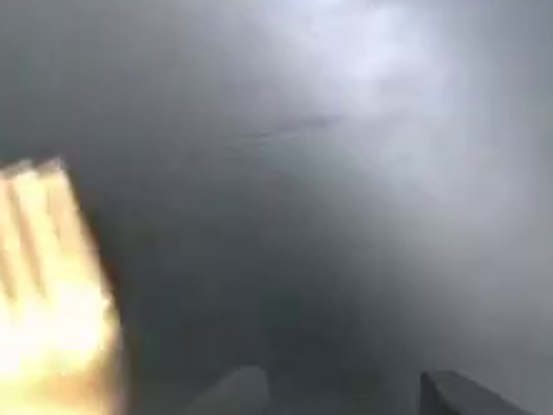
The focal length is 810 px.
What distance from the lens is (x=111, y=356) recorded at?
13.8cm

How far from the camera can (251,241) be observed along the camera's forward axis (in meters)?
0.140

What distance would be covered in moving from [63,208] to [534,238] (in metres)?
0.081

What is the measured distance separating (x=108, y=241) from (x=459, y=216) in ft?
0.198

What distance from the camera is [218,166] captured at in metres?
0.140

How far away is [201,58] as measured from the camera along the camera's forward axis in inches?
5.51

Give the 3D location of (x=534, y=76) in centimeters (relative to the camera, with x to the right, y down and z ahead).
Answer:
(4.4, -2.2, 14.0)

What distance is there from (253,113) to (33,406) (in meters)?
0.063

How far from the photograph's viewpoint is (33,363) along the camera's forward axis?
13.7cm

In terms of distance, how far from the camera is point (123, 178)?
0.140 m

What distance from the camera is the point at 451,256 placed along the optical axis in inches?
5.52

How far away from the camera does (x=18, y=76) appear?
0.140m

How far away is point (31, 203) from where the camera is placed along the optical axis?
0.137 metres

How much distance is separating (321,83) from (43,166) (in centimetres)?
5.0

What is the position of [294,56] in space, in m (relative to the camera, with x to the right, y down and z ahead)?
(0.003, -0.026, 0.140)

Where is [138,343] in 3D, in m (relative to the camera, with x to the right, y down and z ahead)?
(-0.024, 0.024, 0.139)

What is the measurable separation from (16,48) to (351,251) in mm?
67

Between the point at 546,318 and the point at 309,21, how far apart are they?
0.066 metres
